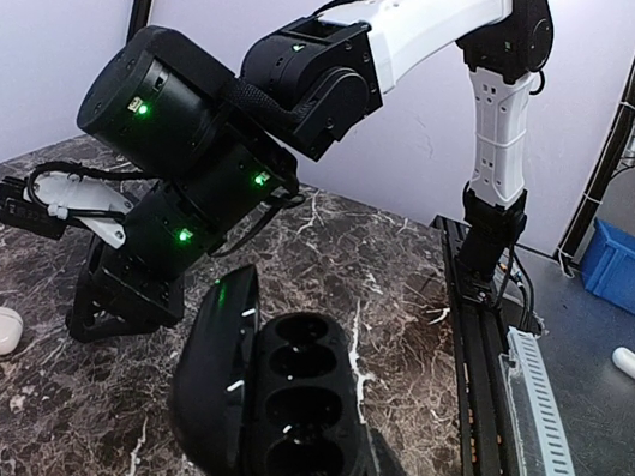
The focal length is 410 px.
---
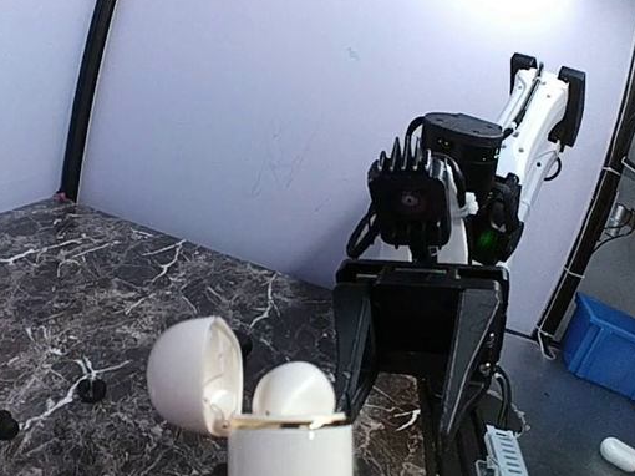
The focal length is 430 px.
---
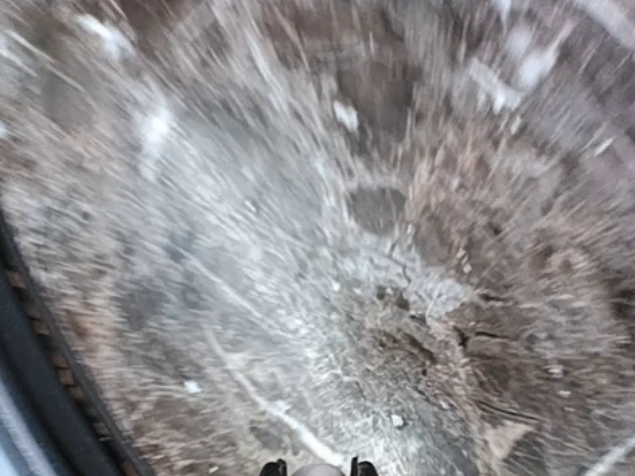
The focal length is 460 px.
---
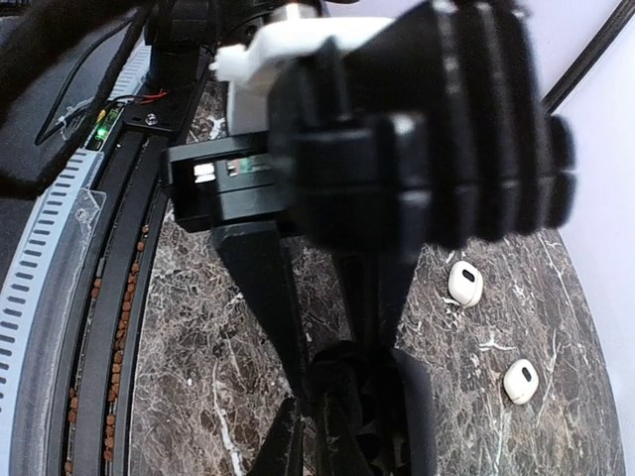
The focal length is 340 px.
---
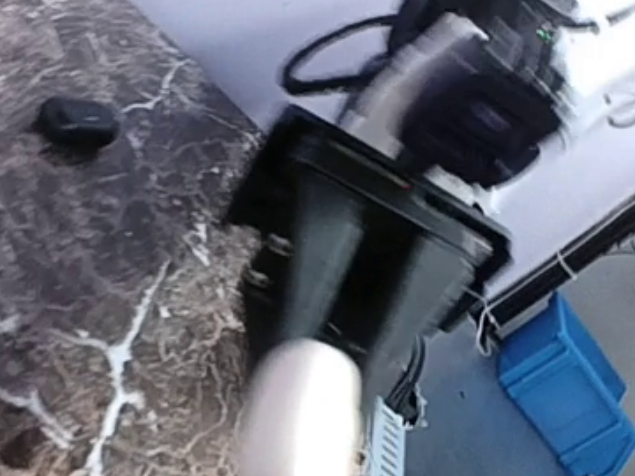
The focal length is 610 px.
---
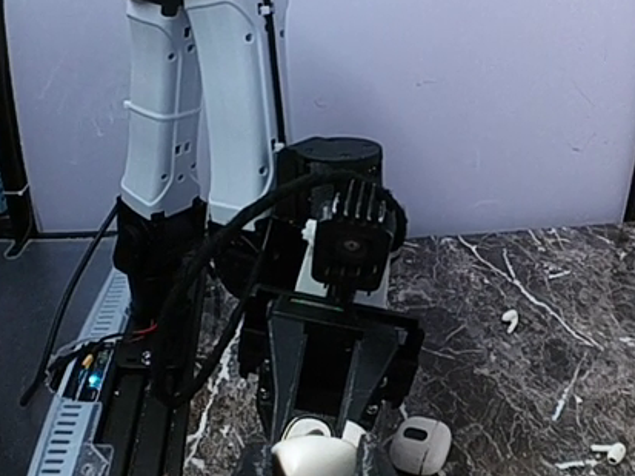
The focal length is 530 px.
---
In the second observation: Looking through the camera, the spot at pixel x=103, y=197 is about 822 mm away.
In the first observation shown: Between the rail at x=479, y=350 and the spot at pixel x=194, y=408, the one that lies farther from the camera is the rail at x=479, y=350.
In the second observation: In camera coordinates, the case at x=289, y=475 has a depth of 54 mm.
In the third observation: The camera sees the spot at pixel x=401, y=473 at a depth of 139 mm.
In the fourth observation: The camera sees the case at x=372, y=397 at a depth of 111 mm.
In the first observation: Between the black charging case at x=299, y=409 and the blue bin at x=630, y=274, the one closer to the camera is the black charging case.
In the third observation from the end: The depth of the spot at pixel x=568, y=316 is 437 mm.
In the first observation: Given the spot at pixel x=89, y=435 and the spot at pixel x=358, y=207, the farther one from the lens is the spot at pixel x=358, y=207.
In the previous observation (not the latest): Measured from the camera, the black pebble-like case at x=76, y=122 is 381 mm away.
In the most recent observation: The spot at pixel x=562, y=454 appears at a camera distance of 388 mm.
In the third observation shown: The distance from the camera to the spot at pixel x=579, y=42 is 118 mm.
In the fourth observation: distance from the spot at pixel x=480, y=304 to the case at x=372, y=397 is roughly 325 mm
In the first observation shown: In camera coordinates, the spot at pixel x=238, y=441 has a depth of 66 mm.
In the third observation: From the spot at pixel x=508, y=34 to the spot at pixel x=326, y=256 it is 89 mm.
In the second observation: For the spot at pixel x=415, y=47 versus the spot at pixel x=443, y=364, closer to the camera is the spot at pixel x=443, y=364.
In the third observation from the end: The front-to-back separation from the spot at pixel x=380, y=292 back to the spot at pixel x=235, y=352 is 140 mm.
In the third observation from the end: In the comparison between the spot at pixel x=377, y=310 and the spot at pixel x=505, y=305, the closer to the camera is the spot at pixel x=377, y=310.
